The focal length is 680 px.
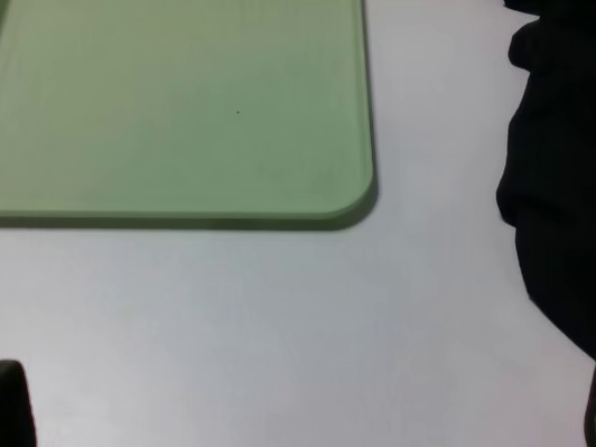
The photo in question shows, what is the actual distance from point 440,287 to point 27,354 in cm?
22.5

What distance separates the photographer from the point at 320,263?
1.271 feet

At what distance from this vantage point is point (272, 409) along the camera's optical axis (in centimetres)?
34.3

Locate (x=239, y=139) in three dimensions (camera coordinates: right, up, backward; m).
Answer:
(-0.037, 0.053, -0.427)

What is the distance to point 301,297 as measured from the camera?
0.376 m

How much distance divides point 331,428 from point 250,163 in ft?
0.545

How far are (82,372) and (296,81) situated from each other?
0.750ft

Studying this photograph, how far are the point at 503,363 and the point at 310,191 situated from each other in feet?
0.472

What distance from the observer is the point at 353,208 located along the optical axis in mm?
406

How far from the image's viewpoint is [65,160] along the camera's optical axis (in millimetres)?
414

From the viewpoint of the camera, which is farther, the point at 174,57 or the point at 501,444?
the point at 174,57

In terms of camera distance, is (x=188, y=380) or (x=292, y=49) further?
(x=292, y=49)

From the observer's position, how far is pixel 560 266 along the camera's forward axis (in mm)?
384

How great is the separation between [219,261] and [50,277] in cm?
9.3

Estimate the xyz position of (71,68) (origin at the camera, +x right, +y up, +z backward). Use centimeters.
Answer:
(-15.1, 10.3, -45.2)

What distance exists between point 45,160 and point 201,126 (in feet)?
0.319

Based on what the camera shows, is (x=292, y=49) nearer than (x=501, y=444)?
No

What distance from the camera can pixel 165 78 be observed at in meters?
0.451

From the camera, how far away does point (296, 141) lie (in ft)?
1.404

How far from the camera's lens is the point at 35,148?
0.418m

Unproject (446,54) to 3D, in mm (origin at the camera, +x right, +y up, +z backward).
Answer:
(102, 117, -476)
